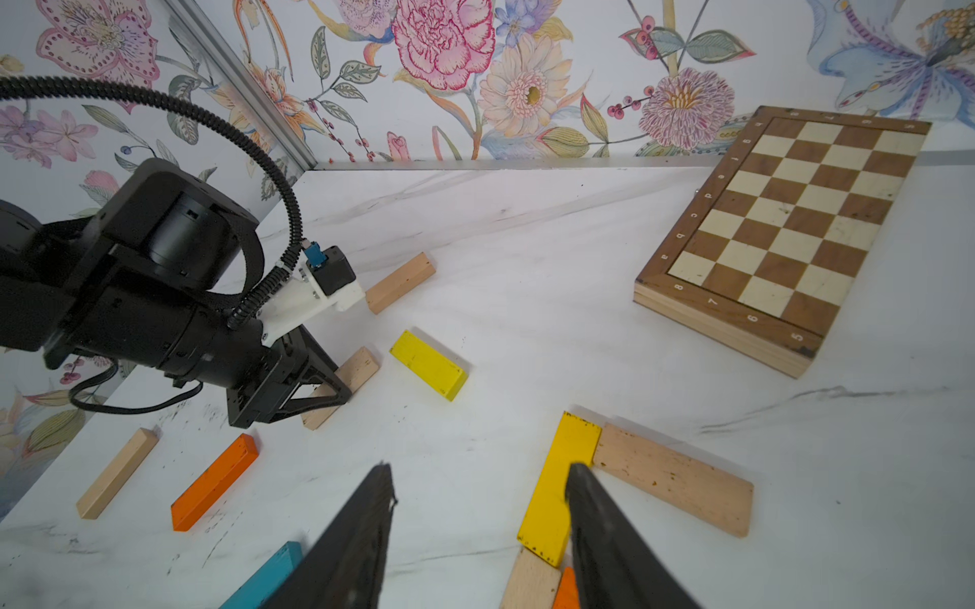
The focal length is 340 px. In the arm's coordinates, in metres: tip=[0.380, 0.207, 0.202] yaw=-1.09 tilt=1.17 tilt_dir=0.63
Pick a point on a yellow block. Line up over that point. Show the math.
Yellow block: pixel (543, 534)
Spot straight below the gripper: (564, 547)
Offset right in the picture ≈ -0.013 m
Offset up in the picture ≈ 0.007 m
Picture right, in the arm's axes = (cos(yaw), sin(yaw)) = (cos(-1.09), sin(-1.09)) = (0.462, -0.887)
Picture up, in the arm's axes = (-sin(yaw), cos(yaw)) = (0.887, 0.462)
Move = offset right · picture right + offset up · picture up = -0.013 · (0.462, -0.887) + 0.007 · (0.887, 0.462) = (0.000, 0.015) m
Goal = tip + move = (0.380, 0.207) + (0.000, 0.015) = (0.380, 0.222) m
Length of the move = √(0.000² + 0.015²) = 0.015 m
Lined up before moving (within 0.02 m)? 0.015 < 0.02, so yes
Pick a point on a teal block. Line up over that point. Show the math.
Teal block: pixel (272, 574)
Spot straight below the gripper: (564, 547)
Offset right in the picture ≈ -0.235 m
Offset up in the picture ≈ -0.013 m
Picture right, in the arm's axes = (cos(yaw), sin(yaw)) = (cos(-1.09), sin(-1.09)) = (0.462, -0.887)
Picture up, in the arm's axes = (-sin(yaw), cos(yaw)) = (0.887, 0.462)
Move = offset right · picture right + offset up · picture up = -0.235 · (0.462, -0.887) + (-0.013) · (0.887, 0.462) = (-0.120, 0.202) m
Goal = tip + move = (0.380, 0.207) + (-0.120, 0.202) = (0.260, 0.409) m
Length of the move = √((-0.120)² + 0.202²) = 0.235 m
Lined up before moving (within 0.02 m)? 0.235 ≥ 0.02, so no
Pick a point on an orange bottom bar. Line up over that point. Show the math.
Orange bottom bar: pixel (211, 485)
Spot straight below the gripper: (564, 547)
Offset right in the picture ≈ -0.343 m
Offset up in the picture ≈ 0.053 m
Picture right, in the arm's axes = (cos(yaw), sin(yaw)) = (cos(-1.09), sin(-1.09)) = (0.462, -0.887)
Picture up, in the arm's axes = (-sin(yaw), cos(yaw)) = (0.887, 0.462)
Move = offset right · picture right + offset up · picture up = -0.343 · (0.462, -0.887) + 0.053 · (0.887, 0.462) = (-0.111, 0.329) m
Goal = tip + move = (0.380, 0.207) + (-0.111, 0.329) = (0.269, 0.536) m
Length of the move = √((-0.111)² + 0.329²) = 0.347 m
Lined up before moving (within 0.02 m)? 0.347 ≥ 0.02, so no
